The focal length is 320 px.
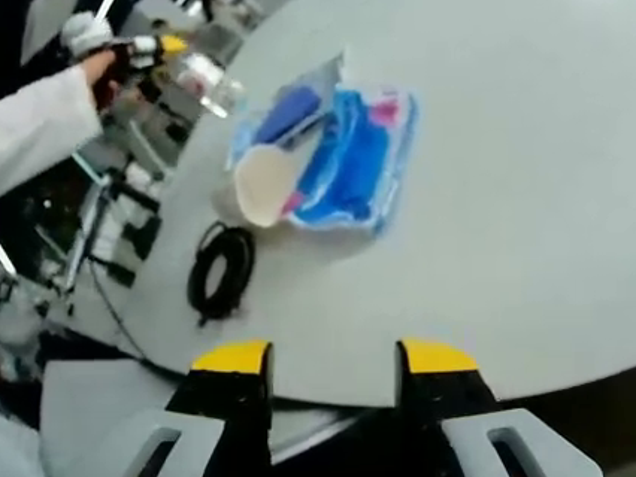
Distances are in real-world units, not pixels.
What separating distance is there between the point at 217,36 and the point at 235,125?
2.859 meters

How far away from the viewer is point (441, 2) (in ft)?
0.921

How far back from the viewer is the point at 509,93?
17.8 centimetres

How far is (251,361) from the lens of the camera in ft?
0.315

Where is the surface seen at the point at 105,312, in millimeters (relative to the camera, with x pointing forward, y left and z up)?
(1550, 1263, -481)

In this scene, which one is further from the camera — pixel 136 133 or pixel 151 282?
pixel 136 133

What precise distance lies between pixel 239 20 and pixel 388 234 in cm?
338.0

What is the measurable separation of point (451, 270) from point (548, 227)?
60 millimetres

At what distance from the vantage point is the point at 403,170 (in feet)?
0.727

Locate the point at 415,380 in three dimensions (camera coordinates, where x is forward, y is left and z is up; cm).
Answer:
(8.2, -2.8, -4.2)

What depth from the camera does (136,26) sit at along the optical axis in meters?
2.876

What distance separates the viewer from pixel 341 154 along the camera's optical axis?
0.239 m

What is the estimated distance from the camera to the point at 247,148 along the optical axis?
1.388 feet

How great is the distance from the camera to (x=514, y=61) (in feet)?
0.598

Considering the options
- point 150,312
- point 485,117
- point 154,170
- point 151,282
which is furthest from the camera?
point 154,170

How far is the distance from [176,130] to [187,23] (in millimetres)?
1737

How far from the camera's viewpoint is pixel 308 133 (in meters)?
0.335

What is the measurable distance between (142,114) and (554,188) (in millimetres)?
5056

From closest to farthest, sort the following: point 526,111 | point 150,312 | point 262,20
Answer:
point 526,111
point 150,312
point 262,20

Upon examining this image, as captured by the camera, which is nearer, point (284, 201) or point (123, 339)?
point (284, 201)

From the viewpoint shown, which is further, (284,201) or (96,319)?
(96,319)

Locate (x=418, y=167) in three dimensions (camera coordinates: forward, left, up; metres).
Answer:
(0.214, -0.072, 0.050)

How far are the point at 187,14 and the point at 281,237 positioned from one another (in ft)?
13.492
